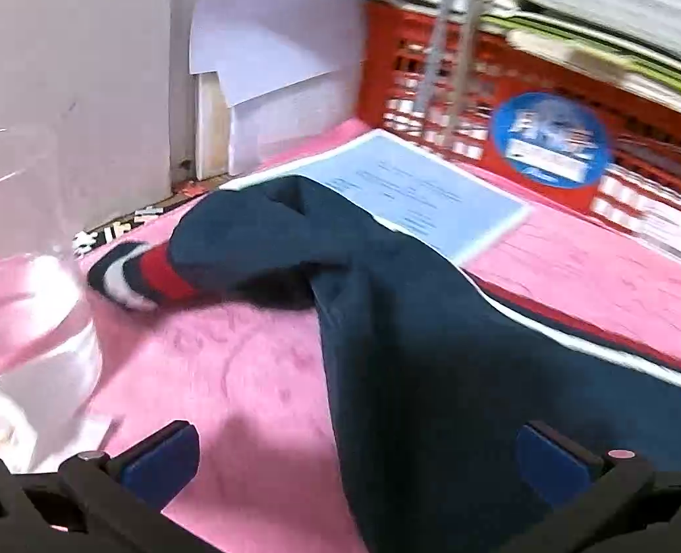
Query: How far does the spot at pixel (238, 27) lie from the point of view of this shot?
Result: 0.309 metres
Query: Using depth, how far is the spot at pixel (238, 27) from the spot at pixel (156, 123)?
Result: 0.090 metres
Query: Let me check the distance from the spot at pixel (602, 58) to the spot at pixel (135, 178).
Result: 0.306 metres
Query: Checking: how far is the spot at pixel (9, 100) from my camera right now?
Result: 0.202 metres
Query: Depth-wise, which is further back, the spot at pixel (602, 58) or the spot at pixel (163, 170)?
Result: the spot at pixel (163, 170)
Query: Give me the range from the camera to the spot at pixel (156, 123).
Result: 0.291 metres
